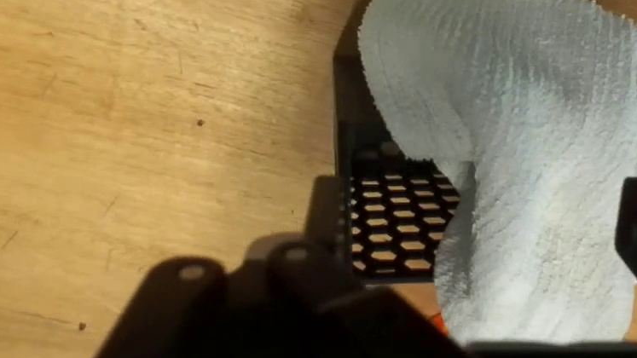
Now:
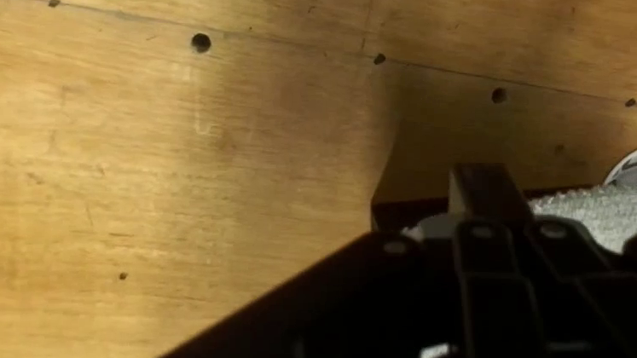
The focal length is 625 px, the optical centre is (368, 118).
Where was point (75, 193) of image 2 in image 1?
[171, 42]
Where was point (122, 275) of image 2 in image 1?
[200, 122]
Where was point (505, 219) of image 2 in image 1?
on the gripper
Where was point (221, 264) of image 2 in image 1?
[284, 125]
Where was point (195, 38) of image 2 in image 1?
out of view
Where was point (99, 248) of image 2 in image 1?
[184, 95]
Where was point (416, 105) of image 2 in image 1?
hidden
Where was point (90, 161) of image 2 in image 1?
[188, 16]
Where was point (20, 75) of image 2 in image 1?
out of view
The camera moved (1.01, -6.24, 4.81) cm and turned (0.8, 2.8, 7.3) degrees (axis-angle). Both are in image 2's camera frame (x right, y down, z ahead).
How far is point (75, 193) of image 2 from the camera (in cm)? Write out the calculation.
In image 1: (171, 42)
Lens distortion: small
Without the rotation = (171, 42) rotated by (-0.8, -2.8, -7.3) degrees = (130, 78)
Parallax in y = 78 - 193 = -115 px
Pixels from centre = 78 - 118 = -40 px
Depth = (focal length * move down - pixels from centre * move ahead) / parallax = (625 * (-6.24) - (-40) * 4.81) / (-115) = (-3900 - (-192.4)) / (-115) = -3707.6 / (-115) = 32.2 cm
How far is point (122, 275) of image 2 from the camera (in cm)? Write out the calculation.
In image 1: (200, 122)
Lens distortion: small
Without the rotation = (200, 122) rotated by (-0.8, -2.8, -7.3) degrees = (169, 154)
Parallax in y = 154 - 275 = -121 px
Pixels from centre = 154 - 118 = 36 px
Depth = (focal length * move down - pixels from centre * move ahead) / parallax = (625 * (-6.24) - 36 * 4.81) / (-121) = (-3900 - 173.16) / (-121) = -4073.16 / (-121) = 33.7 cm
